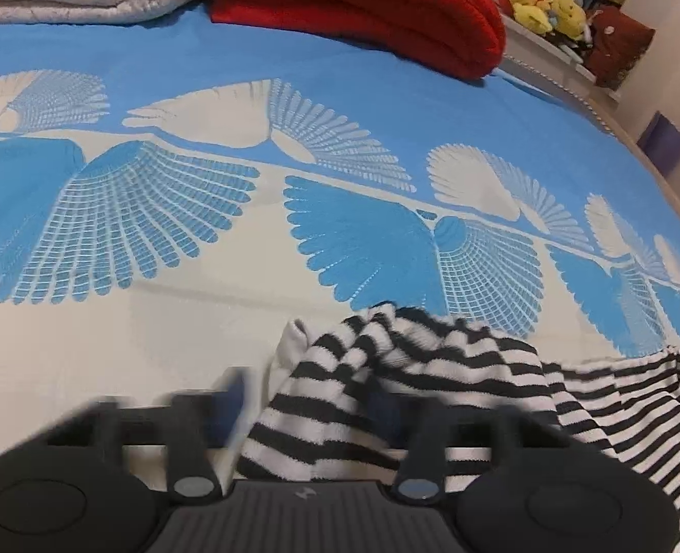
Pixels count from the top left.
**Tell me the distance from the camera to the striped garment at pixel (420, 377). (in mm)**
173 mm.

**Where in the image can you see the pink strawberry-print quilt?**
I'd need a view that shows the pink strawberry-print quilt, and this one doesn't.

